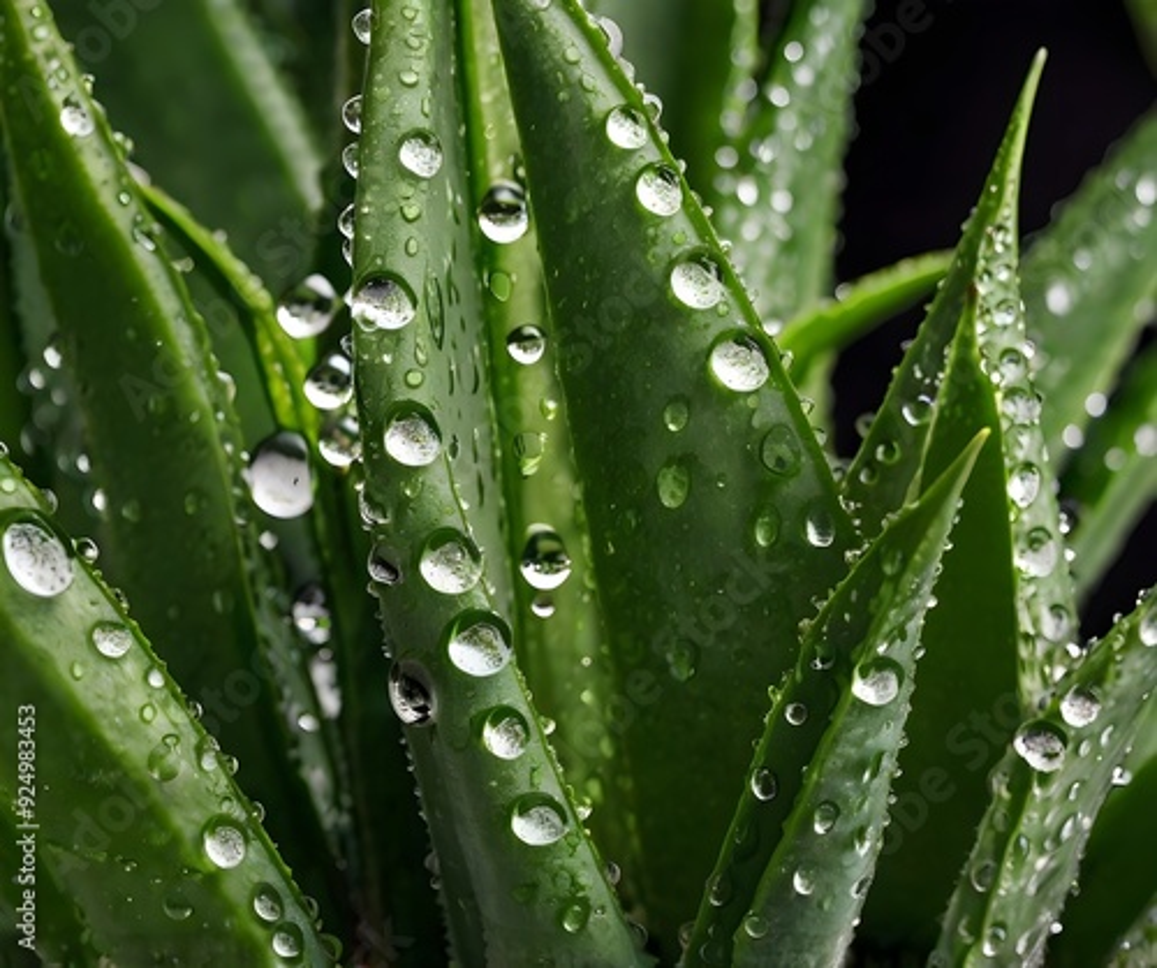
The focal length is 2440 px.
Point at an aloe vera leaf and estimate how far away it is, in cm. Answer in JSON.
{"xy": [859, 309], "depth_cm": 15.1}
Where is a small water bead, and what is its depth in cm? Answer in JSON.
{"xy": [281, 475], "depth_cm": 13.1}
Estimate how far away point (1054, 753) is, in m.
0.119
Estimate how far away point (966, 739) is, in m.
0.126
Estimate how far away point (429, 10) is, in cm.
11.2
